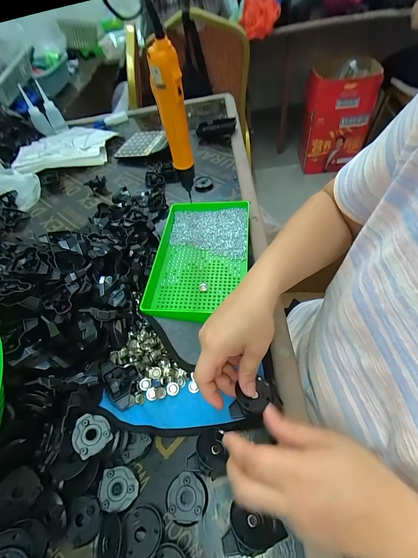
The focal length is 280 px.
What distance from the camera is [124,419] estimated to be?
31.8 centimetres

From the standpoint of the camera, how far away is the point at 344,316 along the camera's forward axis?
0.297 meters

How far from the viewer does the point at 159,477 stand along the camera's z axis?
0.978 feet

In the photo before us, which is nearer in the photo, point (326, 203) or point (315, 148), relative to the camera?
point (326, 203)

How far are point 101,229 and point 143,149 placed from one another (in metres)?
0.326

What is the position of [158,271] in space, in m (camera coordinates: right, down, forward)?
(-0.084, -0.012, 0.454)

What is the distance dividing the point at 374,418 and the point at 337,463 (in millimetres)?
91

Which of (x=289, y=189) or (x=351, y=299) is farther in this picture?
(x=289, y=189)

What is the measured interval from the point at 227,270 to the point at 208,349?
0.191 m

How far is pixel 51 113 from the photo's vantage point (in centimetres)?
87.2

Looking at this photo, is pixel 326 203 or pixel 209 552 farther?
pixel 326 203

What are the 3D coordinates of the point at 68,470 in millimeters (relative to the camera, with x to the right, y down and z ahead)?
(-146, 199, 287)

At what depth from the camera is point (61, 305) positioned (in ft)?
1.197

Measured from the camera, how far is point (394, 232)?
25.5 centimetres

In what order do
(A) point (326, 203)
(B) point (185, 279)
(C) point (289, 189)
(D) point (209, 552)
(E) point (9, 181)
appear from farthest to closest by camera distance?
(C) point (289, 189) → (E) point (9, 181) → (B) point (185, 279) → (A) point (326, 203) → (D) point (209, 552)

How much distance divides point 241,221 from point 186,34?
658 mm

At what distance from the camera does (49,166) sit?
0.722 meters

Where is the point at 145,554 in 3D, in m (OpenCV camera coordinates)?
(-0.058, 0.249, 0.250)

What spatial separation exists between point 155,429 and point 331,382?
20.6cm

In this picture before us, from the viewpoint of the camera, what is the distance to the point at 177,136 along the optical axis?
1.274 ft

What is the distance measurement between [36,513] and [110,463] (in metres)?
0.076

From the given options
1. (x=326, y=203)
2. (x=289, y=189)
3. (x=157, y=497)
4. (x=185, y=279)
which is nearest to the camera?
(x=157, y=497)

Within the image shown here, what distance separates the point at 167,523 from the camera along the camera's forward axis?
27.3 cm
